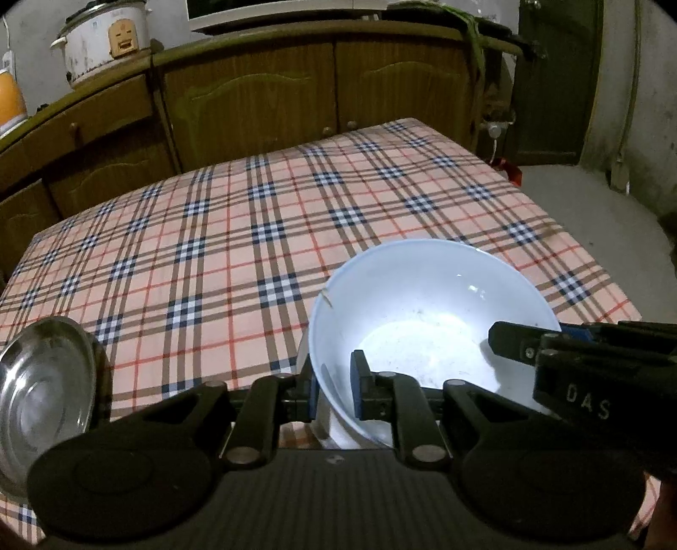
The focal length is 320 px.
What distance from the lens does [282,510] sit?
4.5 centimetres

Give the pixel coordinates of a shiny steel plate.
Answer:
(42,393)

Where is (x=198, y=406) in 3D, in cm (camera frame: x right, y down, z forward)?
(-4.1, 3.5, 8.2)

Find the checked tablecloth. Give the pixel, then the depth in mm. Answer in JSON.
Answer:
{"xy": [262, 220], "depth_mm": 391}

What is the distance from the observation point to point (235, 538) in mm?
37

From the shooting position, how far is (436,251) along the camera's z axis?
0.607ft

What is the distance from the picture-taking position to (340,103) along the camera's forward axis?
622mm

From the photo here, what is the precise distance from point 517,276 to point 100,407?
34.7 cm

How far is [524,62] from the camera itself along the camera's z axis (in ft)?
3.407

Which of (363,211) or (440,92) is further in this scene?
(440,92)

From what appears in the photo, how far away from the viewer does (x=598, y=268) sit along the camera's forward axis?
0.294m

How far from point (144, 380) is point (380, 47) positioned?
729 mm

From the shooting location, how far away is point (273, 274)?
322 millimetres

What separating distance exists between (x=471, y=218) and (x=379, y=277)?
255 mm

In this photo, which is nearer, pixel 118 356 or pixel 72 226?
pixel 118 356

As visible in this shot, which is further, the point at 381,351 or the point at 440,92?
the point at 440,92

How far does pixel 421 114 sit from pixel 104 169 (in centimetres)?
78.5

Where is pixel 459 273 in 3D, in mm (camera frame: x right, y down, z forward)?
(75, -10, 185)

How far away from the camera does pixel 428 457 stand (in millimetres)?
59
